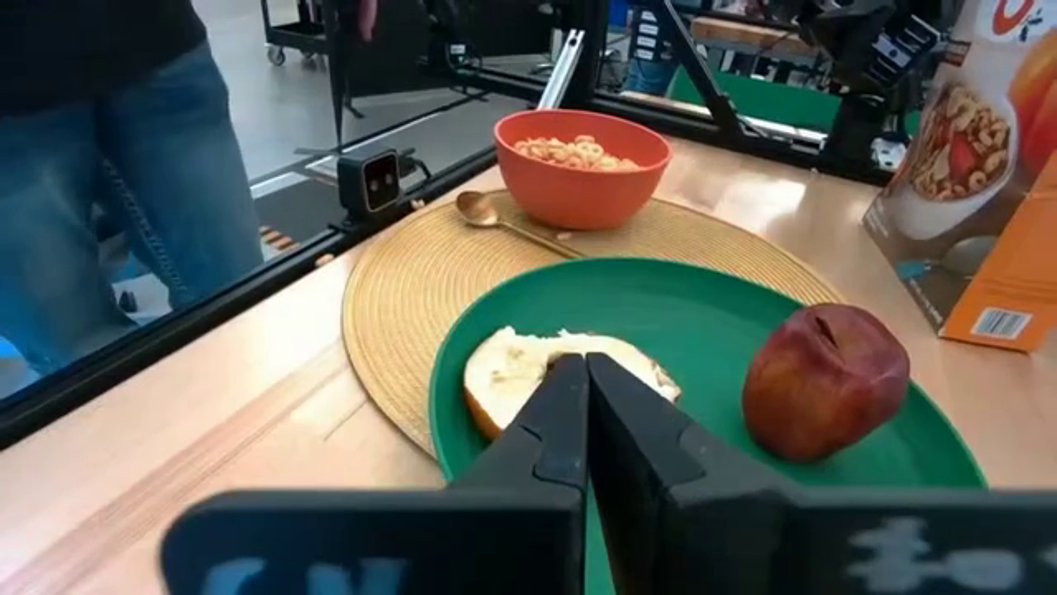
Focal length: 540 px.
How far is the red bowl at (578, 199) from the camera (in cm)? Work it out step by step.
Actual span ≈ 12.8 cm
Edge pixels: (501, 169), (664, 169)
Span in pixels = 664 - 501 = 163 px
Depth = focal length · actual span / span in pixels = 540 · 12.8 / 163 = 42.4 cm
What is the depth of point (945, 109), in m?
0.436
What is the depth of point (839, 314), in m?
0.248
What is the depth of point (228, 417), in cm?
27.8
